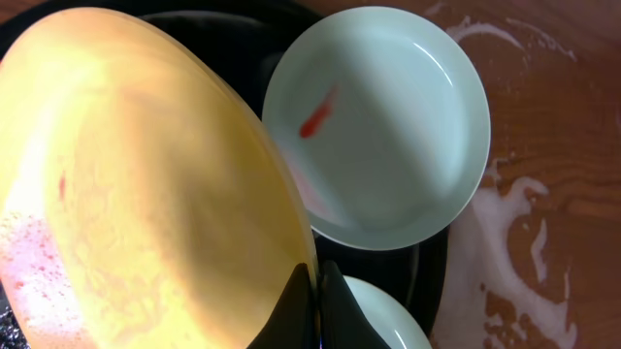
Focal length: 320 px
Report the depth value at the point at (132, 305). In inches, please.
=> 4.4
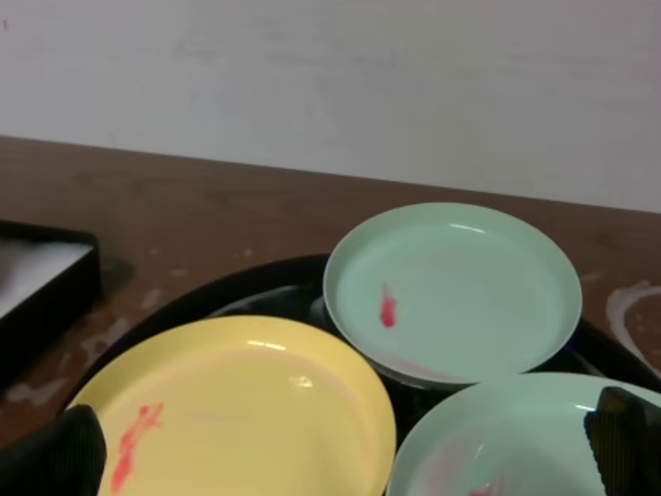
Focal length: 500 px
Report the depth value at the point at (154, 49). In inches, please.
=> 24.8
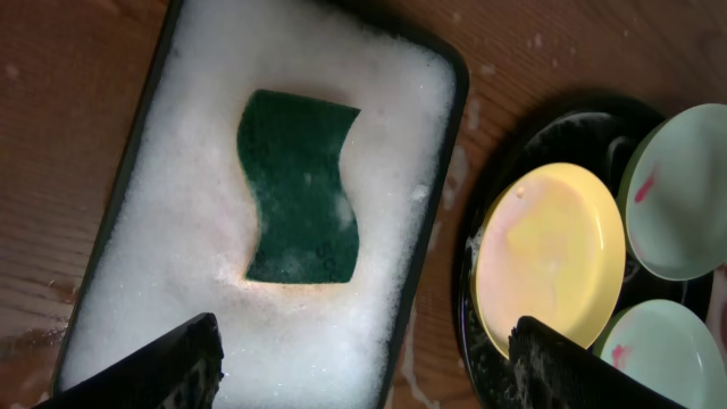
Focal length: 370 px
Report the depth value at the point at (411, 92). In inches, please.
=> 10.0
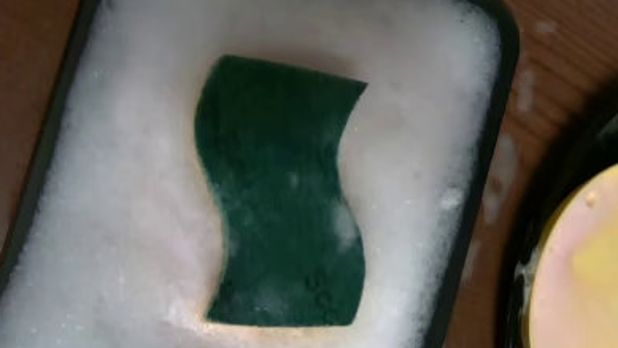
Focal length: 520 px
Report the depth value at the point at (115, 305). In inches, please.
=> 8.5
